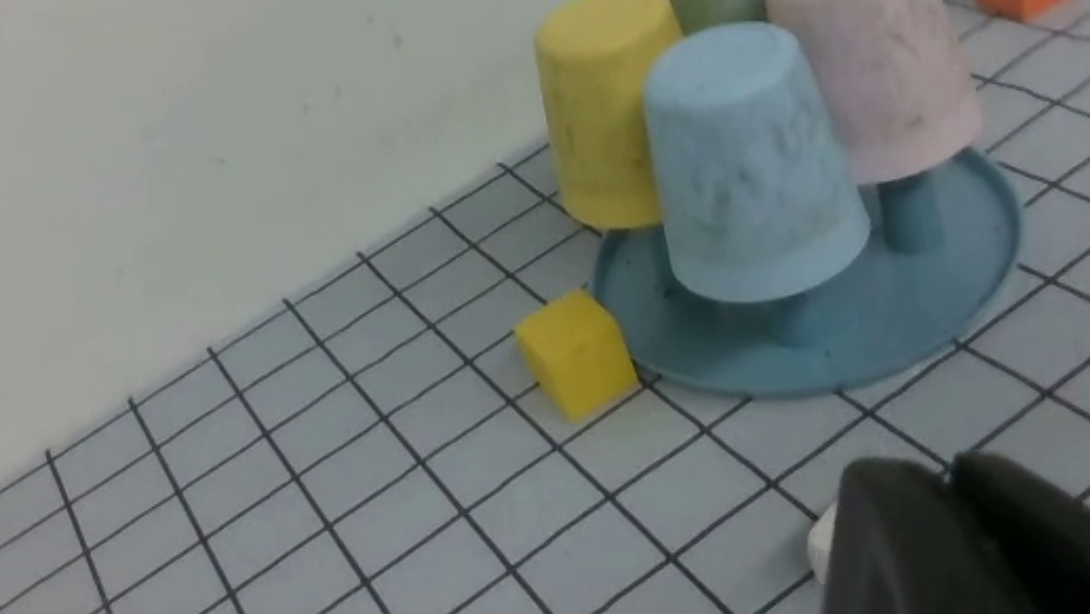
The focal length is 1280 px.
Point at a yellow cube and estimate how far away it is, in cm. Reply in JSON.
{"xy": [572, 340], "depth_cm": 59.2}
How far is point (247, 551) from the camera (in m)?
0.613
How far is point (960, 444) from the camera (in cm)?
51.8
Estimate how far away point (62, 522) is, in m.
0.683
